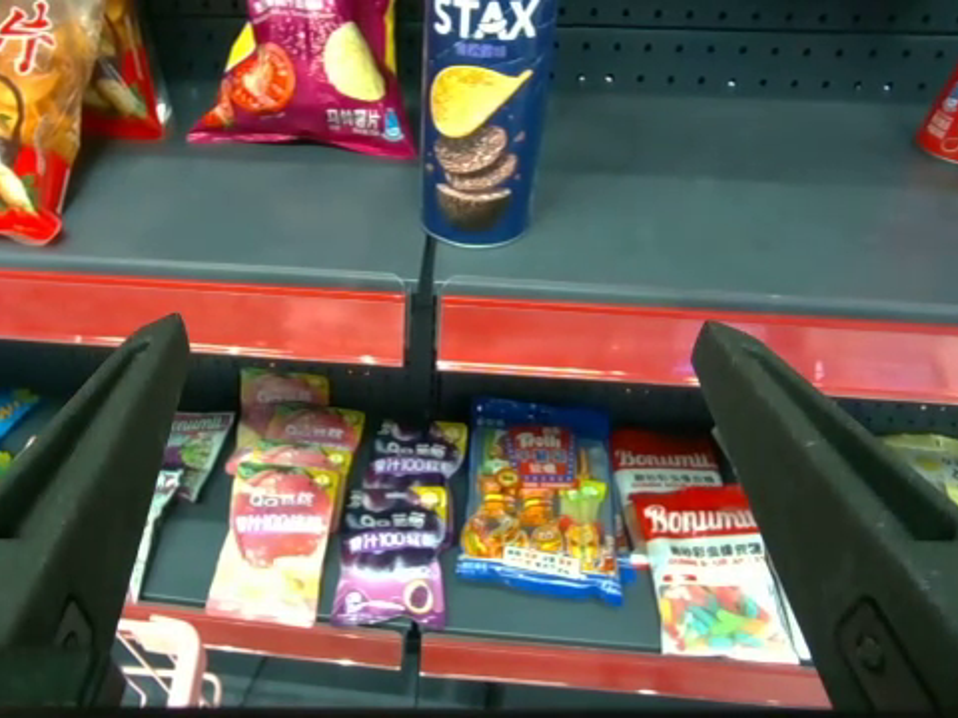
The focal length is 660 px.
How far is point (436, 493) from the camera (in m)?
0.72
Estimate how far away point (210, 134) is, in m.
0.49
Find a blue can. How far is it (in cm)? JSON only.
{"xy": [487, 36], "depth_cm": 30.8}
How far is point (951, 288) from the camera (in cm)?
34.7
